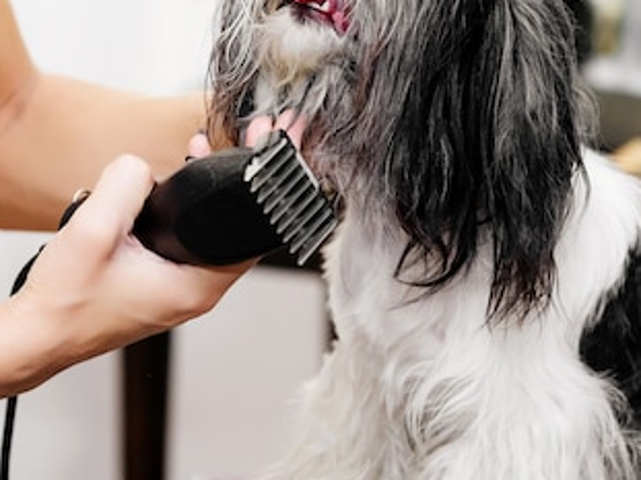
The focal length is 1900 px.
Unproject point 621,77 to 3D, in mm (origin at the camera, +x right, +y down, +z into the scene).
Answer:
(465, -252, 2911)

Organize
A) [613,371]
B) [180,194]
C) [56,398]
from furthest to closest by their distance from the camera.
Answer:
[56,398]
[613,371]
[180,194]

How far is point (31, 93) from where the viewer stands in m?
1.62

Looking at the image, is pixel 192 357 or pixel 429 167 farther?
pixel 192 357

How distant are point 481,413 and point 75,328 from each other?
31 centimetres

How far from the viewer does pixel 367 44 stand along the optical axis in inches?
47.5

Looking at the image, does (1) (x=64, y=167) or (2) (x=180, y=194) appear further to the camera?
(1) (x=64, y=167)

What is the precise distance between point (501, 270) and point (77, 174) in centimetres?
45

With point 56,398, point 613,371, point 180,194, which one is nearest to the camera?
point 180,194

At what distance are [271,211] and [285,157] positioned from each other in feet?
0.11

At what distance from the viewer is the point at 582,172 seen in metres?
1.28

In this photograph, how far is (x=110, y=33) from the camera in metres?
2.61

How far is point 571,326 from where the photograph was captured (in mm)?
1329

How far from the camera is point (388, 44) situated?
1198 millimetres

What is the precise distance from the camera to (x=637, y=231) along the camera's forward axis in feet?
4.46

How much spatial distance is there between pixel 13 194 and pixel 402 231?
0.46 m

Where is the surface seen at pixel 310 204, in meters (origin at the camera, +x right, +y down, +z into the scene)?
(-0.01, -0.02, 1.14)

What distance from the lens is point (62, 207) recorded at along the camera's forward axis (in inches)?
62.3

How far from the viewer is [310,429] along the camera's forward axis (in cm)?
151

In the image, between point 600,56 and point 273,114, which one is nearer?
point 273,114

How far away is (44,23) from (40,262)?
1.36 metres

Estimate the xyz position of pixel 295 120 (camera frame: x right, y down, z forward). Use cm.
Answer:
(-2, -8, 125)

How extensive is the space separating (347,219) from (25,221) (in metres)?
0.41
